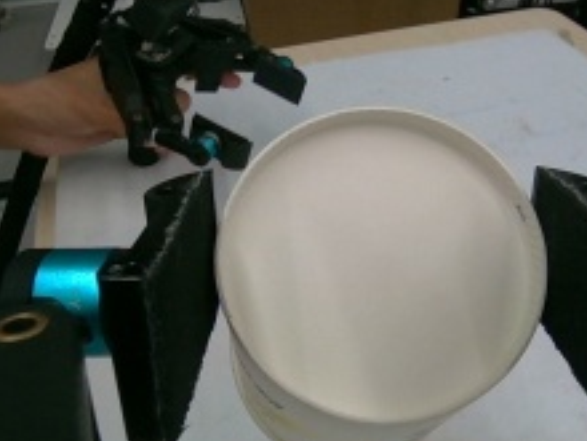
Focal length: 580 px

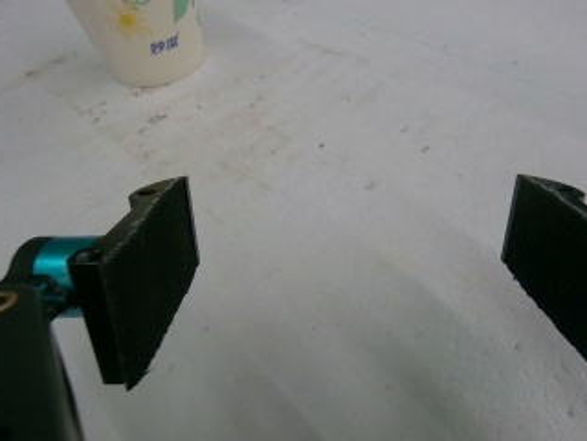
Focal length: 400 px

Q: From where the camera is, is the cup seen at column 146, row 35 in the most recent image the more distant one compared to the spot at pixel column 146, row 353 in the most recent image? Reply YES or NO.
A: YES.
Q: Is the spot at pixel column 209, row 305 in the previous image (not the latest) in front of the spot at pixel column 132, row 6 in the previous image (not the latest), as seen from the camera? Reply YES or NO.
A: YES.
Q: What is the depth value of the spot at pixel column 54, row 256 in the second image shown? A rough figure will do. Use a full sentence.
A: Relative to the camera, the spot at pixel column 54, row 256 in the second image shown sits at a depth of 8 cm.
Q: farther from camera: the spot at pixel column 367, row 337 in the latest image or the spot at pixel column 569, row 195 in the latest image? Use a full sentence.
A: Out of the spot at pixel column 367, row 337 in the latest image and the spot at pixel column 569, row 195 in the latest image, the one further from the camera is the spot at pixel column 367, row 337 in the latest image.
